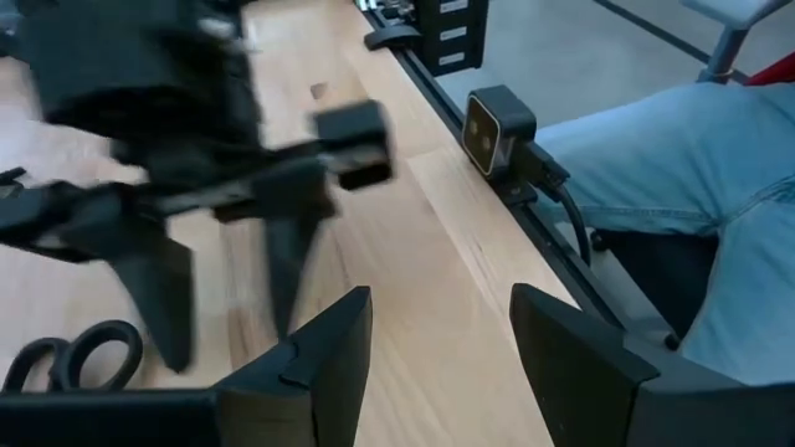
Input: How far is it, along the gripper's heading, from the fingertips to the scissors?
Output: approximately 9.4 centimetres
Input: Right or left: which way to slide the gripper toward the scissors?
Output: left
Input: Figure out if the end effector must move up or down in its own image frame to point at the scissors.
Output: down
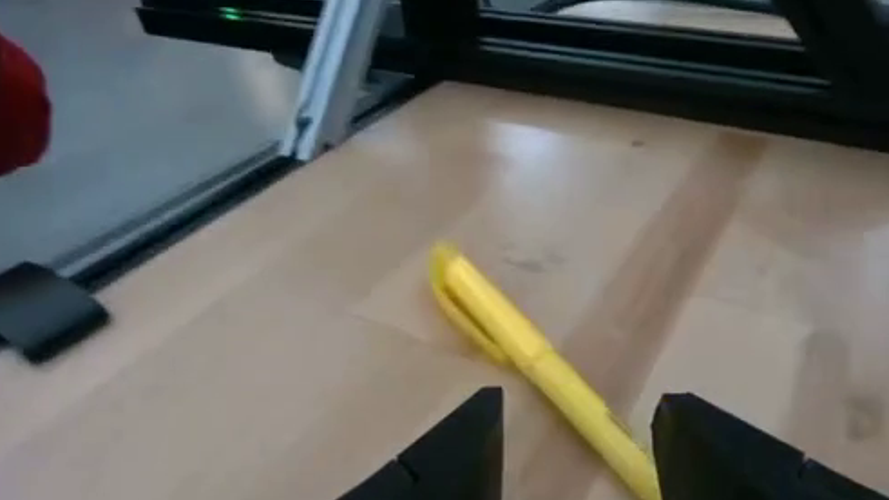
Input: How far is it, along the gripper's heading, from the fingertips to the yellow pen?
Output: approximately 6.3 centimetres
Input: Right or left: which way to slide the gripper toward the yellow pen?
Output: left
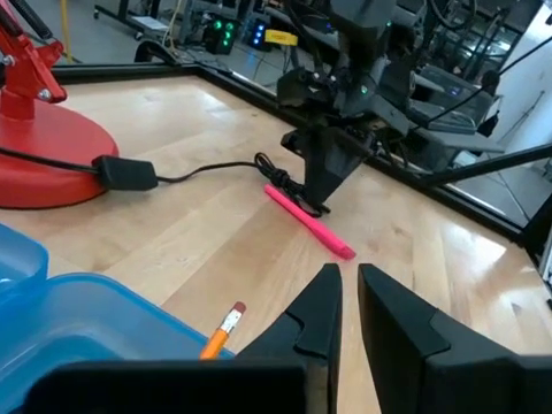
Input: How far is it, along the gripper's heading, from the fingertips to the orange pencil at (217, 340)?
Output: approximately 6.0 centimetres
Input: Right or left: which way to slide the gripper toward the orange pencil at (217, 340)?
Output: left
